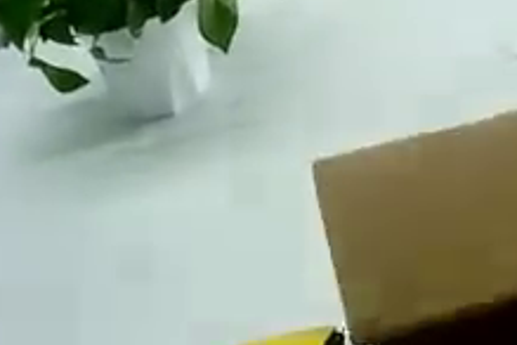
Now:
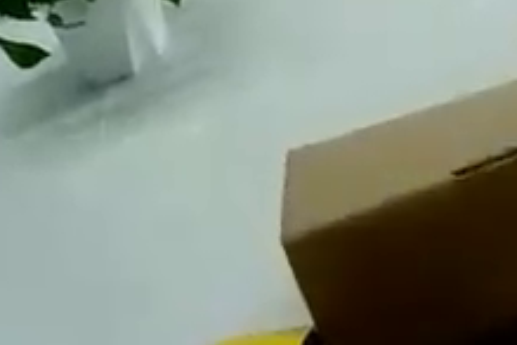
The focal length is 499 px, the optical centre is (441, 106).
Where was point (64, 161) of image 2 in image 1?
[99, 194]
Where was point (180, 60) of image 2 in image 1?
[221, 105]
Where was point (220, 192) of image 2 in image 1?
[259, 250]
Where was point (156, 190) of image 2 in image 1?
[193, 239]
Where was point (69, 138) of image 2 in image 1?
[105, 170]
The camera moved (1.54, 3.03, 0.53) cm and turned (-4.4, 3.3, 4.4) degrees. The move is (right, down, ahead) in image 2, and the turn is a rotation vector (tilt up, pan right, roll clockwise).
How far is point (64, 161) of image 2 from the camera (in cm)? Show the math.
In image 1: (99, 194)
Lens distortion: too large to triangulate
Depth ≈ 39.6 cm
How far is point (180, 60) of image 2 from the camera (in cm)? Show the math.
In image 1: (221, 105)
Lens distortion: too large to triangulate
Depth ≈ 53.5 cm
